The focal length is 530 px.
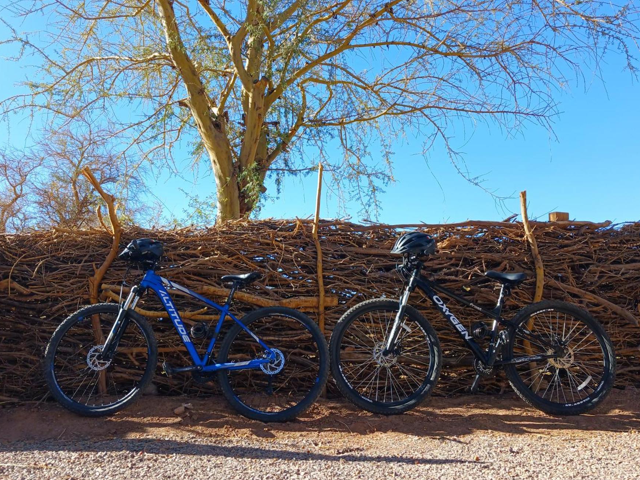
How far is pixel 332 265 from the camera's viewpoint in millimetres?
4654

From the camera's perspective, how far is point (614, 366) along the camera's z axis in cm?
422

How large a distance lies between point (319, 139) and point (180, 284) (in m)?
6.61

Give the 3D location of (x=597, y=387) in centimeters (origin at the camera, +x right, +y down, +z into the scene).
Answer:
(224, 120, 429)

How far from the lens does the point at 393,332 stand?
4017 millimetres

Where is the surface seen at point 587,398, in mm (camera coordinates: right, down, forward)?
(2098, 1245, 4164)

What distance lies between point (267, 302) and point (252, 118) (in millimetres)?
5534

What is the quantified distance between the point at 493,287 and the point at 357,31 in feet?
21.1

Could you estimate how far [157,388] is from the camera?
4.58 metres

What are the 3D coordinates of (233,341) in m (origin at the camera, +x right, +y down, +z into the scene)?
(-0.69, 0.81, 4.24)

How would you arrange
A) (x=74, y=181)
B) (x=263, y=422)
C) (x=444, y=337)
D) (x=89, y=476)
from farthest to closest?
(x=74, y=181) → (x=444, y=337) → (x=263, y=422) → (x=89, y=476)

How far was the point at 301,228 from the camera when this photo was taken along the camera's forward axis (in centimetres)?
472

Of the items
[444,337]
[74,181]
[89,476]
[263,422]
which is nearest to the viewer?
[89,476]

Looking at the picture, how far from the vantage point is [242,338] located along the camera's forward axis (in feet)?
14.9

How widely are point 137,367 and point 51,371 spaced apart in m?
0.69

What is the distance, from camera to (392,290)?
15.3 ft

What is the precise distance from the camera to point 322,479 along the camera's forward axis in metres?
2.83

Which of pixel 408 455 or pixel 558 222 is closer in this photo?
pixel 408 455

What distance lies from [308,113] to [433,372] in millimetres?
7815

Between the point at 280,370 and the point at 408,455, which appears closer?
the point at 408,455

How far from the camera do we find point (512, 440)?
3.50 m

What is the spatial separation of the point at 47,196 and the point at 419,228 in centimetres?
1549

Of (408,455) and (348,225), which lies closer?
(408,455)
